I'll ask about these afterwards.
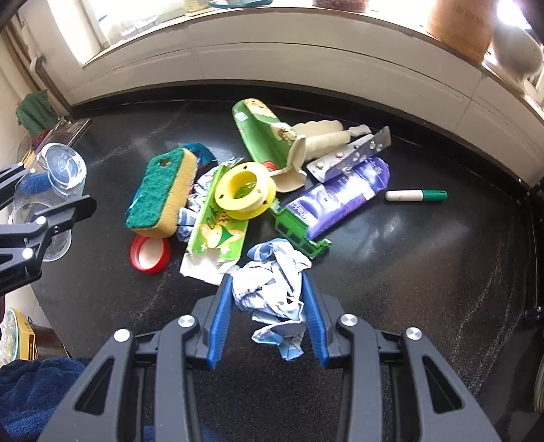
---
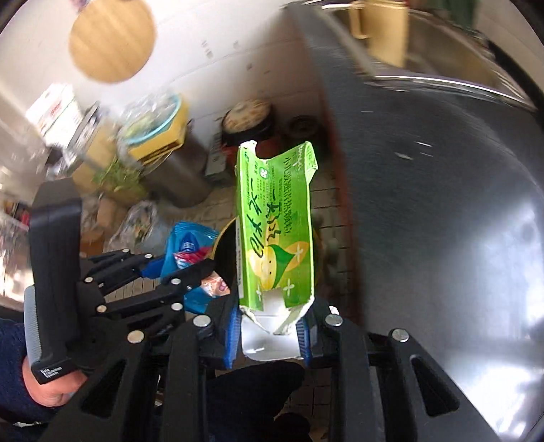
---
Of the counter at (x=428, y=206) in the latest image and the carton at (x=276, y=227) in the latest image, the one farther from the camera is the counter.
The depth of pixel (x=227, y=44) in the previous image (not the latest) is 261 millimeters.
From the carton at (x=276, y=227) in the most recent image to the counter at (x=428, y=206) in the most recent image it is 134 millimeters.
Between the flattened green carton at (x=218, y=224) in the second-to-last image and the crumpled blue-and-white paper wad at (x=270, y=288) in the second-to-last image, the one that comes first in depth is the crumpled blue-and-white paper wad.
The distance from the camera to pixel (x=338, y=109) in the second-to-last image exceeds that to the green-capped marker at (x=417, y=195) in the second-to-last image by 69 millimeters.
